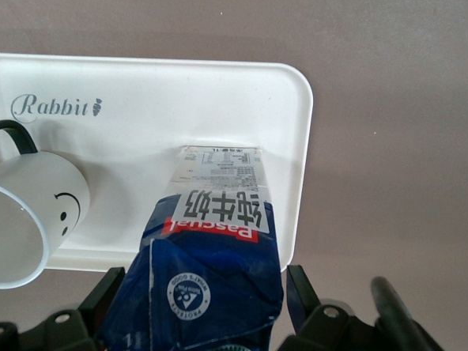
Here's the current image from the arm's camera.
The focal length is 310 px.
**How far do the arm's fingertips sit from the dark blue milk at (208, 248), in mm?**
~41mm

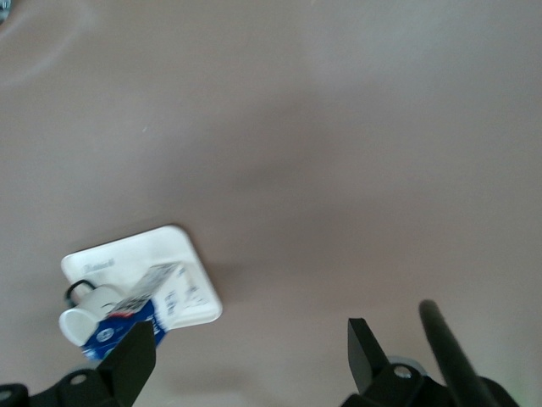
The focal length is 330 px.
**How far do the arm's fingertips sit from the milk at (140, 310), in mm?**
~411mm

